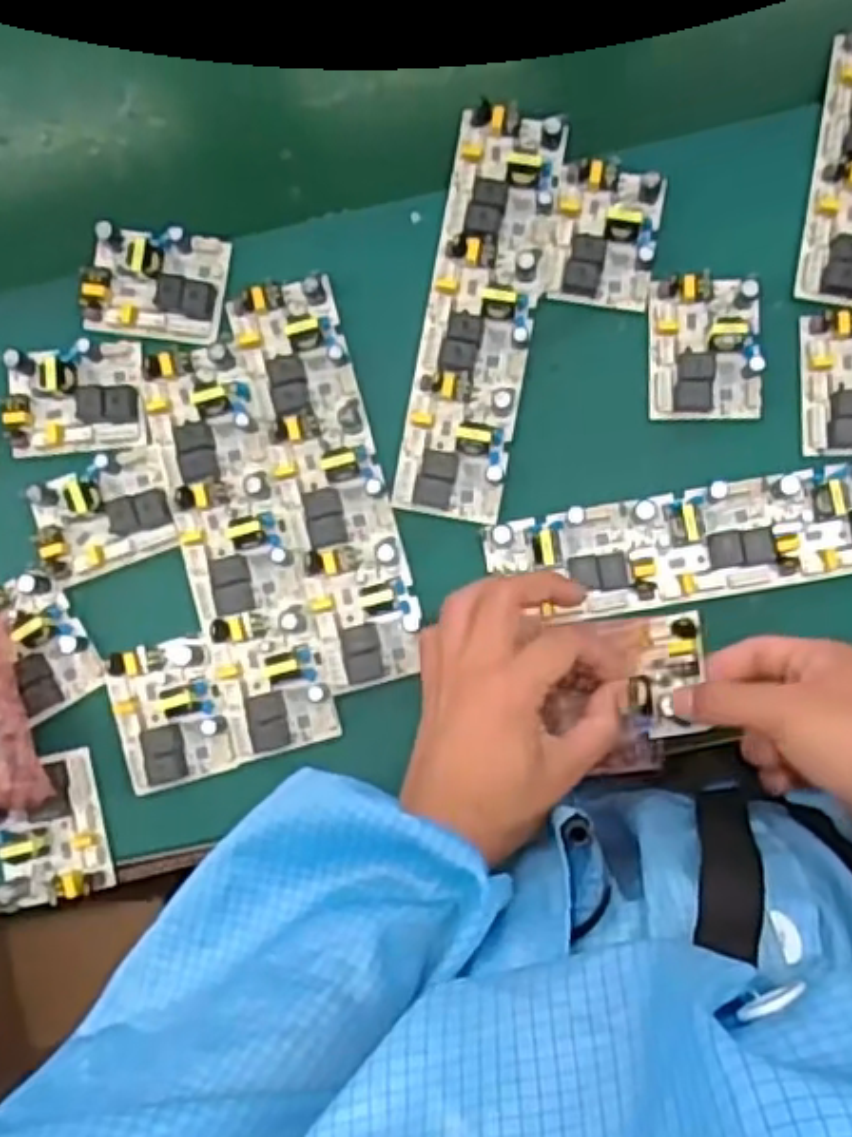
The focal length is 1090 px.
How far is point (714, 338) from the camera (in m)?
0.61
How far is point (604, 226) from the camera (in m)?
0.62
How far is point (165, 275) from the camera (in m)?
0.63
